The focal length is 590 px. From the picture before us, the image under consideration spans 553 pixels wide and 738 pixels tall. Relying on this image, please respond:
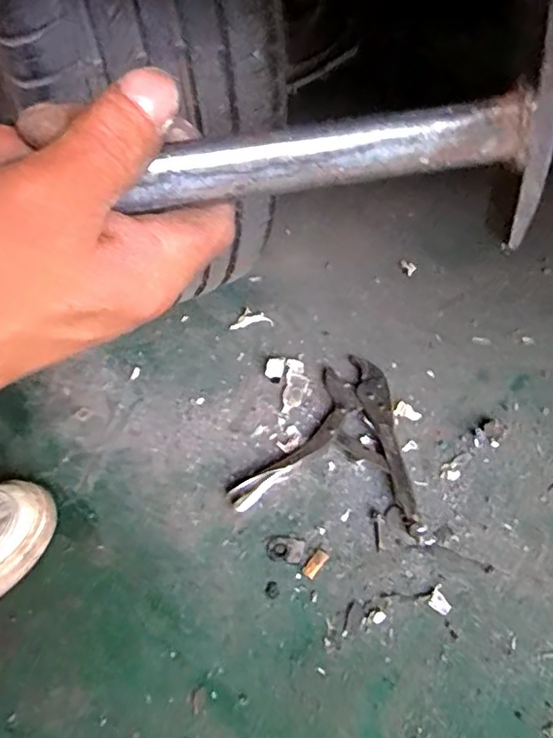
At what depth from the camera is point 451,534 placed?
53.2 centimetres

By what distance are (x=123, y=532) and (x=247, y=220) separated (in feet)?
1.02

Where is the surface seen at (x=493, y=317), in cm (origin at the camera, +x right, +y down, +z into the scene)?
(26.6, -6.3, 72.5)

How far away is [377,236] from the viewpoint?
86.7 centimetres

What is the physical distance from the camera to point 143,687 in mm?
466

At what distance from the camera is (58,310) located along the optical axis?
17.3 cm

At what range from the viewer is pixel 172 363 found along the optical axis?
69.6cm

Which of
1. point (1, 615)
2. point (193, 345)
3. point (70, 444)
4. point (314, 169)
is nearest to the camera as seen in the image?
point (314, 169)

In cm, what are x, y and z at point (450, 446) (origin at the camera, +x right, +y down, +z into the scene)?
(17.4, 7.8, 59.2)

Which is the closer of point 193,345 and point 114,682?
point 114,682

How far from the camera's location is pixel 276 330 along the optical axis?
0.72 m

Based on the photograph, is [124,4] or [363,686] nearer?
[124,4]

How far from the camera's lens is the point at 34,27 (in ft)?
1.14

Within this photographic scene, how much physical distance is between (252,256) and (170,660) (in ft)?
1.21

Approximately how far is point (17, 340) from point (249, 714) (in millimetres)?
392

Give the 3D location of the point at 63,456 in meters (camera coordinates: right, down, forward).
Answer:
(-0.222, 0.091, 0.617)

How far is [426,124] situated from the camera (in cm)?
22.5

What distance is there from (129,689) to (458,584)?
0.28m

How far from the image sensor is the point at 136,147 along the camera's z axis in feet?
0.61

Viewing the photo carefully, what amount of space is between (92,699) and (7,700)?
6.7 cm

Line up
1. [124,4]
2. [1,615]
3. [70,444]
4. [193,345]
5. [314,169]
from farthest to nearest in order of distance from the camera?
[193,345]
[70,444]
[1,615]
[124,4]
[314,169]

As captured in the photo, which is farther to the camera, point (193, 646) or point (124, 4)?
point (193, 646)

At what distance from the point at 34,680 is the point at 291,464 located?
279 millimetres
